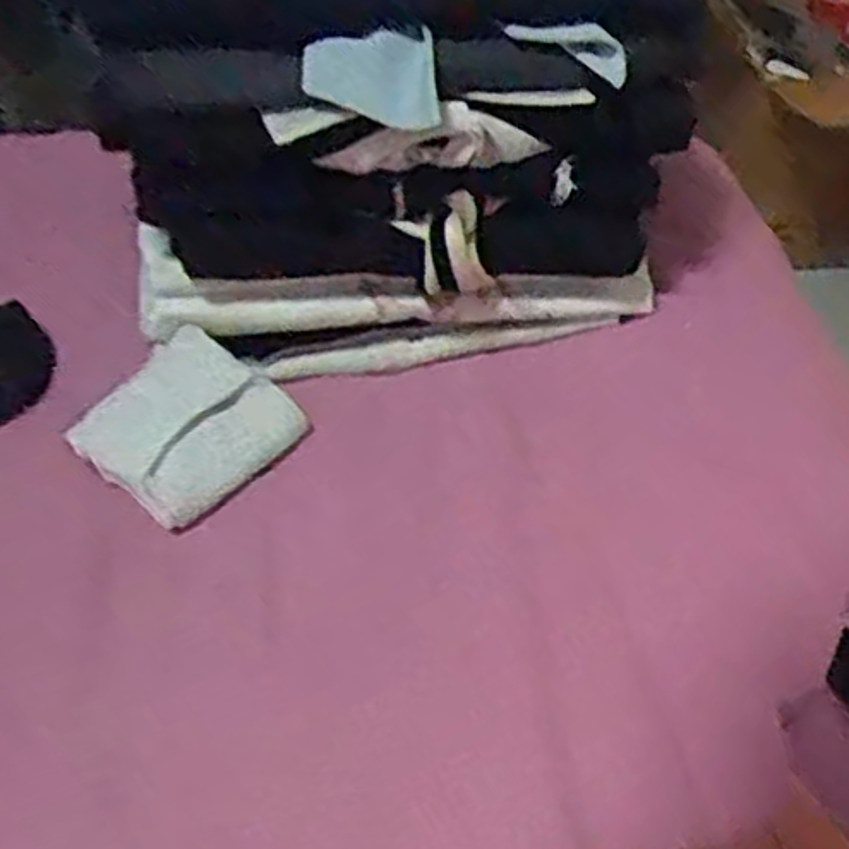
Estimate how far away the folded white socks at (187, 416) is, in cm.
52.6
